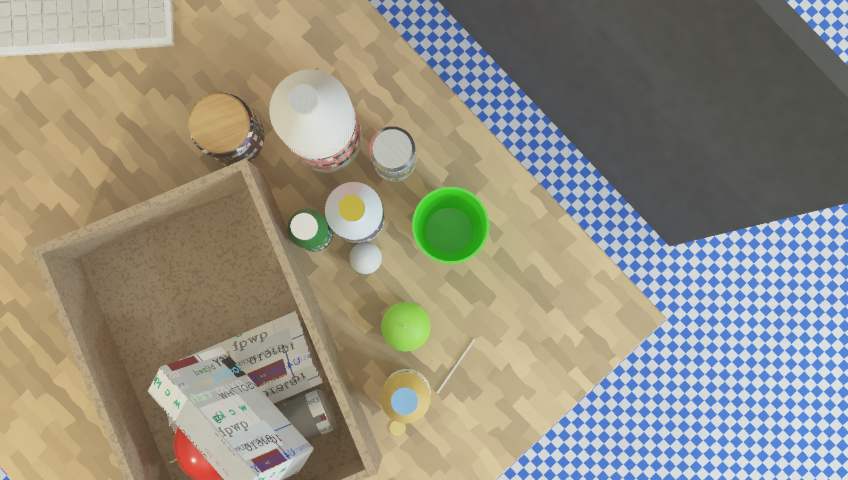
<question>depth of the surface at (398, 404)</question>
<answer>roughly 1.47 m</answer>
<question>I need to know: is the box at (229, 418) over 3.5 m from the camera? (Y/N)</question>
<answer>N</answer>
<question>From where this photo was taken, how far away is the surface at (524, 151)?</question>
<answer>roughly 2.45 m</answer>
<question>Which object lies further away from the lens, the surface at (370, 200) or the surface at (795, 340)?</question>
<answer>the surface at (795, 340)</answer>
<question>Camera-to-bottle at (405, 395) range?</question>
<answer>roughly 1.47 m</answer>
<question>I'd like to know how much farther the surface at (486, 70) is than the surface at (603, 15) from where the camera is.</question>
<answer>roughly 0.83 m</answer>
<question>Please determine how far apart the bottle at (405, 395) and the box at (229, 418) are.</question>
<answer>roughly 0.20 m</answer>
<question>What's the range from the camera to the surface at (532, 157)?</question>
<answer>roughly 2.45 m</answer>
